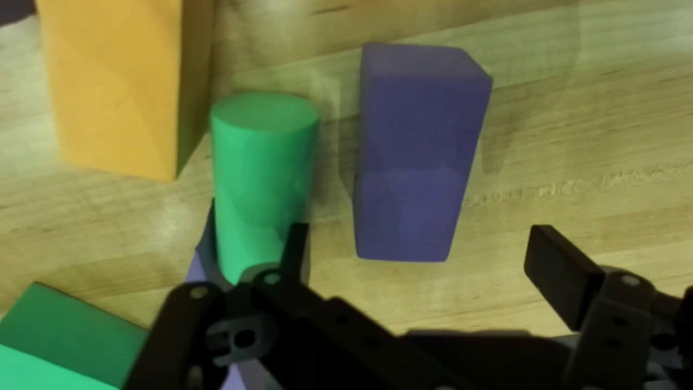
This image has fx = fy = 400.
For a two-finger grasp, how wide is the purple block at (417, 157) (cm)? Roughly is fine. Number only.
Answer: 4
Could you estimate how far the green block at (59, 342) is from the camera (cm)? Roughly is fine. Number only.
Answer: 19
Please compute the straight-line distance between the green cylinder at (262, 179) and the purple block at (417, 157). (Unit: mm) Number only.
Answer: 52
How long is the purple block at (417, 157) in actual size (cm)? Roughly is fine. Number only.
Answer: 8
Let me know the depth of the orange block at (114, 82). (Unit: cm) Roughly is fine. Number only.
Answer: 12
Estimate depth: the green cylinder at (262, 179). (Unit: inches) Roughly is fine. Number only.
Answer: 5
